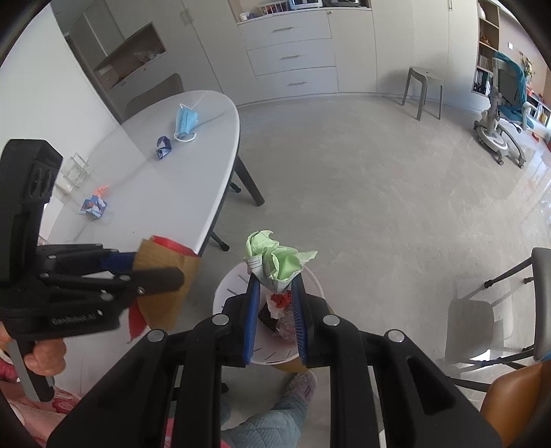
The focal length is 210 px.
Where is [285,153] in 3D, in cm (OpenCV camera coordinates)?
(7.7, -52.6, 145.0)

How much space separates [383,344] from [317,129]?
1700 mm

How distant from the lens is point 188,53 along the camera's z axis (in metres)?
1.462

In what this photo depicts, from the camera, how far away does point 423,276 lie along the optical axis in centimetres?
81.6

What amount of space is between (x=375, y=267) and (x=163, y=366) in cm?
100.3

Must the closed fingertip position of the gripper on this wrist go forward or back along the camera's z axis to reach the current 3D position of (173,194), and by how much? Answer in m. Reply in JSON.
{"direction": "forward", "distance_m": 0.220}

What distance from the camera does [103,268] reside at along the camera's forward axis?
0.135 m

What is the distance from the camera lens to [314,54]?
55.99 inches

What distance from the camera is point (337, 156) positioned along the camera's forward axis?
1323 mm

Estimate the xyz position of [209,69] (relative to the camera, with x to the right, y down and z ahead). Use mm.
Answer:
(-661, -1603, 1639)

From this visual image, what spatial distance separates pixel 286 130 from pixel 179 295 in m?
1.683

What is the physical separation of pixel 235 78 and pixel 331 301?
6.966ft

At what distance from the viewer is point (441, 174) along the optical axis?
1063 millimetres

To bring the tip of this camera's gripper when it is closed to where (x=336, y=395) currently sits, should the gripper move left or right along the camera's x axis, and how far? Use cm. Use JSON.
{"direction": "right", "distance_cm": 1.6}

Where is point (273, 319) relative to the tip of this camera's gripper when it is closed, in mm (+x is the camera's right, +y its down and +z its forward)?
(-4, 238, 464)

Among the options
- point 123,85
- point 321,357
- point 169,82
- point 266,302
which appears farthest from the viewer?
point 123,85

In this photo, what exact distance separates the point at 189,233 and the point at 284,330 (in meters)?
0.417

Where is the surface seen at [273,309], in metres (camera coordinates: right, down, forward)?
(-0.004, 0.239, 0.585)

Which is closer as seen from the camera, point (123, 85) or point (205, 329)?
point (205, 329)

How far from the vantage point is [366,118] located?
1493 millimetres

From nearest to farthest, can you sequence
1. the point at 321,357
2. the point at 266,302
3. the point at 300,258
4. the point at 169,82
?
the point at 321,357 < the point at 300,258 < the point at 266,302 < the point at 169,82

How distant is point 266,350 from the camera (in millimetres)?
473

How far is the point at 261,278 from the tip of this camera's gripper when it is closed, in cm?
2.1

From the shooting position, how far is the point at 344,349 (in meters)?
0.060

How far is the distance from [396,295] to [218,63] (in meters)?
2.349

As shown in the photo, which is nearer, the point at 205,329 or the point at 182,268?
the point at 205,329
